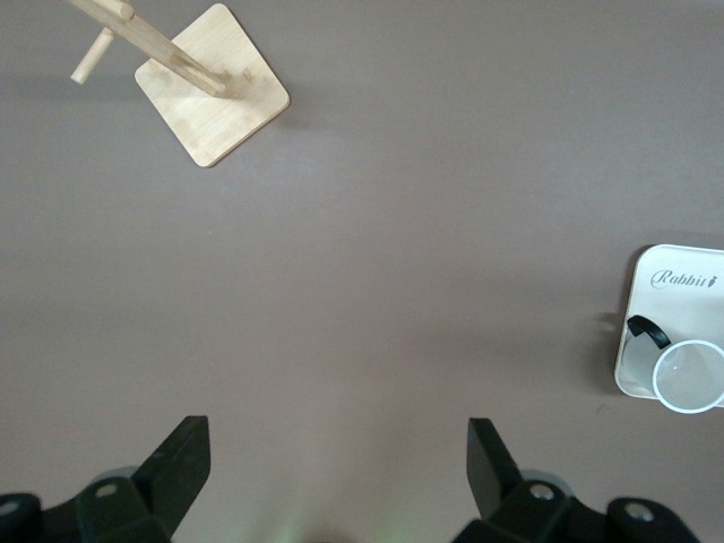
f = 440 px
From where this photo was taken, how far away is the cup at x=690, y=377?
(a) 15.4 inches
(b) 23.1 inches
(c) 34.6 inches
(b)
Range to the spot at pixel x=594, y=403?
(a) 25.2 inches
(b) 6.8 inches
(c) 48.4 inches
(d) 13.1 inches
(a)
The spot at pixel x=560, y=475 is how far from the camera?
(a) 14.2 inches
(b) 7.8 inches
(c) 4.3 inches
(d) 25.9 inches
(d)
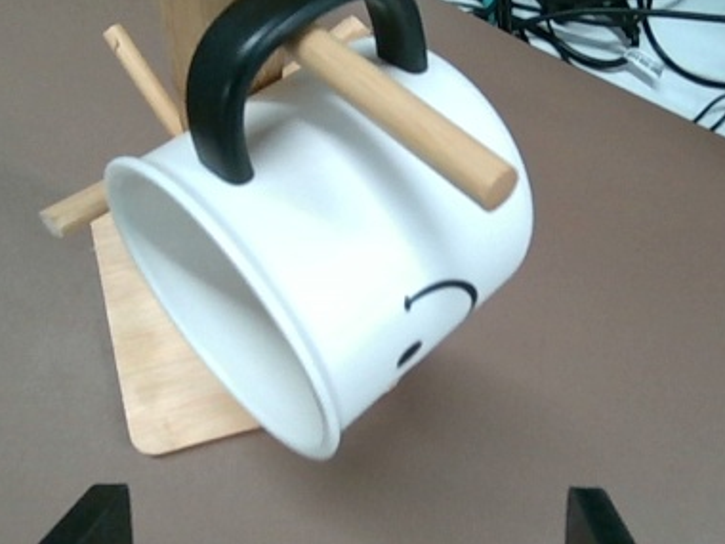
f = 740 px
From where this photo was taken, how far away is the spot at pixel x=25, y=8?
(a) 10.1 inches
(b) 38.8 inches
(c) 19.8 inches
(c)
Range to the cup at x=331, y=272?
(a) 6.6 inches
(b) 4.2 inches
(a)
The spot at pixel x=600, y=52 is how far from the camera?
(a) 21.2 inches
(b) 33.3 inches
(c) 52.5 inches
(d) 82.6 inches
(a)
